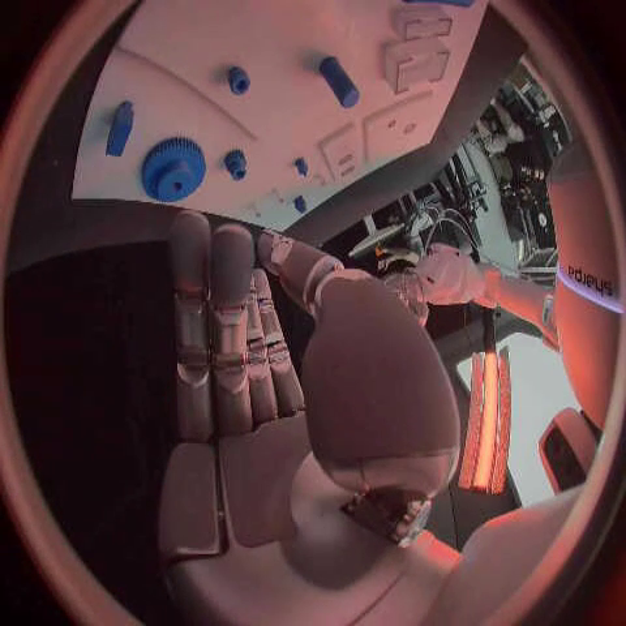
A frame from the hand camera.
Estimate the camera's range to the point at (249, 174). 18.5 cm.
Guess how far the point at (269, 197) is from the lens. 25.5 cm.
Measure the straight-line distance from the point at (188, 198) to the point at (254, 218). 14.1 cm.
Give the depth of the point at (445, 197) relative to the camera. 49.8 cm.
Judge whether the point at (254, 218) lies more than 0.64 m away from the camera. No.
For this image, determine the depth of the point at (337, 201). 39.2 cm.
